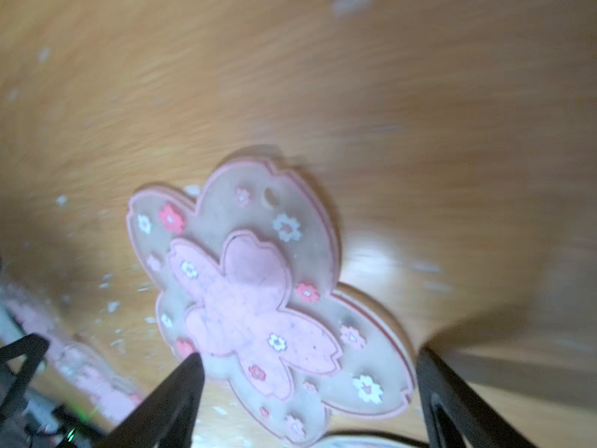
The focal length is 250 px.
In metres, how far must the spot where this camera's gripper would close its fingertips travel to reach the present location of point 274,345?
0.029

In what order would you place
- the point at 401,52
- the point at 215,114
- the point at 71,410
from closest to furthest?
the point at 401,52
the point at 215,114
the point at 71,410

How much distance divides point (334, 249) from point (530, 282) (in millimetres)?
55

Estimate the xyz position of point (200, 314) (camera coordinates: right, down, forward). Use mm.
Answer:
(-54, 47, 139)

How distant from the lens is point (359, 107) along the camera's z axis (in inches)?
2.72

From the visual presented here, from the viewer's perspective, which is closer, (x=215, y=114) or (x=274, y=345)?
(x=215, y=114)

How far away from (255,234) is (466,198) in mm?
71

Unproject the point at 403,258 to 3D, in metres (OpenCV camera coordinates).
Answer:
(0.034, 0.010, 0.080)

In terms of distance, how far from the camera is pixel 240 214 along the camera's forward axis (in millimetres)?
100

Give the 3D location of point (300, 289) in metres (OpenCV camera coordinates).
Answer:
(0.001, 0.025, 0.101)

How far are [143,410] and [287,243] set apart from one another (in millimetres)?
62

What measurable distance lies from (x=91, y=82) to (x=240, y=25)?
0.262ft

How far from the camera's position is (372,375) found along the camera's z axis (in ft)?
0.341

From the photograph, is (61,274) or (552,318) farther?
(61,274)

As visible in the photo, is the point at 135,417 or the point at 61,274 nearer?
the point at 135,417

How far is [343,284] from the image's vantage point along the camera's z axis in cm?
9.4

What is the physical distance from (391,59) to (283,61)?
0.099ft

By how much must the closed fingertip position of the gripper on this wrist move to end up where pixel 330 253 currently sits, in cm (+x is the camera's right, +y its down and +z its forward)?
(1.0, -4.0, -0.5)

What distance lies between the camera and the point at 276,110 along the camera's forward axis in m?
0.079

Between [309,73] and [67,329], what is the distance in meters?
0.339

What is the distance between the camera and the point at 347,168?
0.252 feet

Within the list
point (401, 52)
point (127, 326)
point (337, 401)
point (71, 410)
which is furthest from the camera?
point (71, 410)

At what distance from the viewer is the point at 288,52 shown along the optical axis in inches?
2.80

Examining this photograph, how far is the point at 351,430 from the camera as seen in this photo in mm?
126

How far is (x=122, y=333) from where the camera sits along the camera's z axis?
0.667 feet

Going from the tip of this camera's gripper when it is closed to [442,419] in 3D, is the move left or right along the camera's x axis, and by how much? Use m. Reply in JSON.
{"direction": "right", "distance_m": 0.046}

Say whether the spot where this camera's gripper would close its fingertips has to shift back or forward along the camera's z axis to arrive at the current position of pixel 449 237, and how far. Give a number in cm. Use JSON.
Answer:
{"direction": "back", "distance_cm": 2.3}
